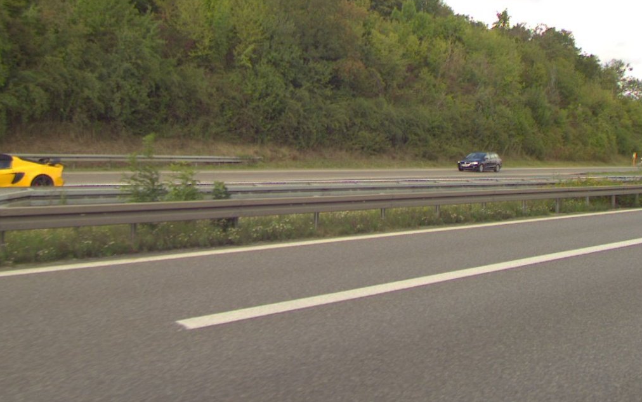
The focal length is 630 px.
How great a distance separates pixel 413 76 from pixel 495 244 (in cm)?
5574

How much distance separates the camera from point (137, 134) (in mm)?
35578

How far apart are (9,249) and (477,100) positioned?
66.8m

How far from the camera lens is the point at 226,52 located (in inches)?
1825

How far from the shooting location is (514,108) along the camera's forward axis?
7836cm

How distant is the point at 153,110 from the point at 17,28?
27.5 ft

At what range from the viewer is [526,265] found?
29.8ft

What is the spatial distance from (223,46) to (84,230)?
3588cm

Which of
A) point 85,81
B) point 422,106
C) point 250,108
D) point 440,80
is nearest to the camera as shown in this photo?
point 85,81

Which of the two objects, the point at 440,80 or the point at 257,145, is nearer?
the point at 257,145

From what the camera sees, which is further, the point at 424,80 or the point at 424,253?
the point at 424,80

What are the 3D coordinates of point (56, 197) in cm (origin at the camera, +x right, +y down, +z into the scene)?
(-540, -8, 1257)

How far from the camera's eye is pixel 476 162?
47.1 meters

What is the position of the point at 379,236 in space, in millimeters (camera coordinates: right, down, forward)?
(1078, 638, 11992)

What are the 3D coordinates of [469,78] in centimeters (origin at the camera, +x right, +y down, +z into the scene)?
(1798, -1442, 7708)

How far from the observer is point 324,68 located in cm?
4933

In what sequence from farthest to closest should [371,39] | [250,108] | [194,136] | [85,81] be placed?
1. [371,39]
2. [250,108]
3. [194,136]
4. [85,81]

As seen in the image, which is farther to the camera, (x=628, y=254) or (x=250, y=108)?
(x=250, y=108)

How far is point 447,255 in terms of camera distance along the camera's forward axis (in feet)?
32.4

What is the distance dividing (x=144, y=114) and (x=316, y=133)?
14.6 metres

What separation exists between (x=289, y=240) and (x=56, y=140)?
24117 millimetres

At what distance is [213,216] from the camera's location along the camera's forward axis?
10.5 m

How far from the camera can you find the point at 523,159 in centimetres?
7134
